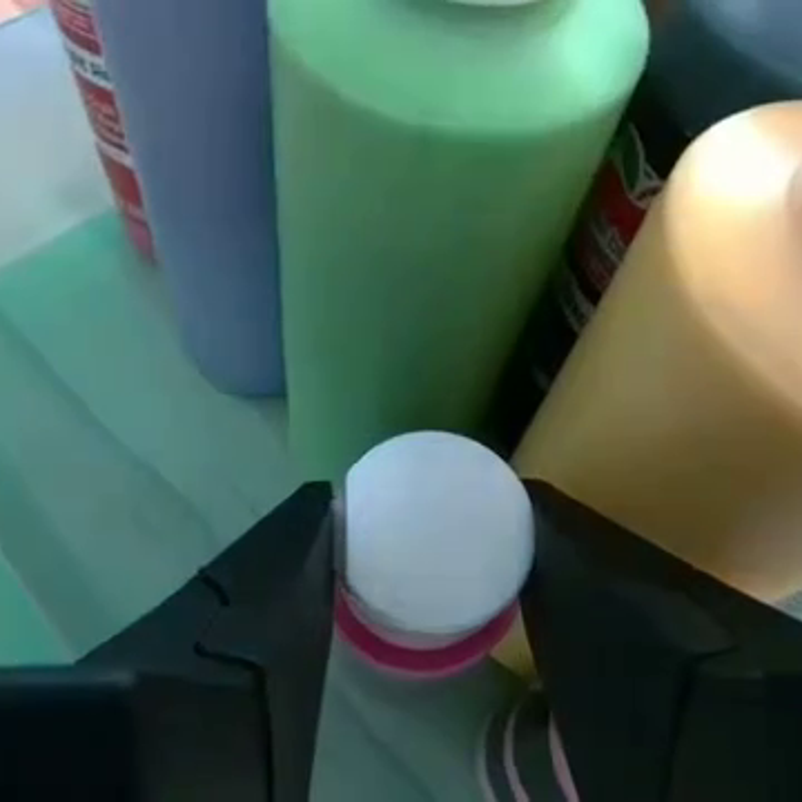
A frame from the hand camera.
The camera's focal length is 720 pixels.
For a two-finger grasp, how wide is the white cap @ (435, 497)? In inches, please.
0.9 in
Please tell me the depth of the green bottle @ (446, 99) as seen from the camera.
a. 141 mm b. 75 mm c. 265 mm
b. 75 mm
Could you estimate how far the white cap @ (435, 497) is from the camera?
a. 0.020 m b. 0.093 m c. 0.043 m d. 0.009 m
b. 0.093 m
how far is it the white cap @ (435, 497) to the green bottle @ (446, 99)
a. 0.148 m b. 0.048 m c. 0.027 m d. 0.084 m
b. 0.048 m
